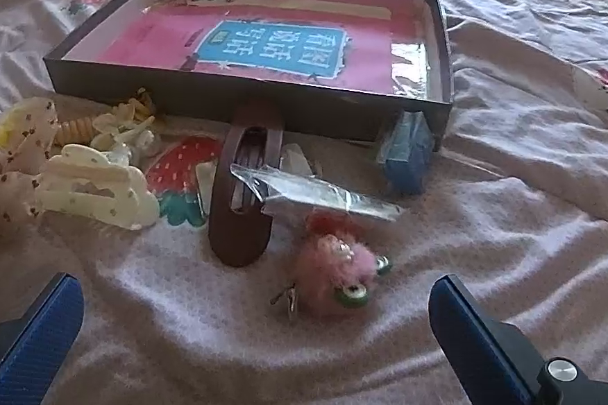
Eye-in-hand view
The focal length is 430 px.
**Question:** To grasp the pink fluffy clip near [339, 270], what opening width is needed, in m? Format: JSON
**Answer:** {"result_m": 0.036}

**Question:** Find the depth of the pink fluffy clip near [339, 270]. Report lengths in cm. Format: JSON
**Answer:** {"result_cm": 17.1}

